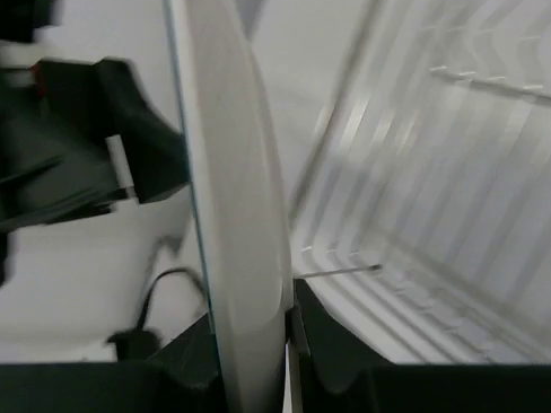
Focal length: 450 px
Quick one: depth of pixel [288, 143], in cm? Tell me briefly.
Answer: Relative to the camera, pixel [288, 143] sits at a depth of 63 centimeters.
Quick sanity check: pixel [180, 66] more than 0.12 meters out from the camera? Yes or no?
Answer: No.
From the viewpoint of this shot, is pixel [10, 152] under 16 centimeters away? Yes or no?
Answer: No.
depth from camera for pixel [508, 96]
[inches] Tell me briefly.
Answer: The camera is separated from pixel [508, 96] by 15 inches.
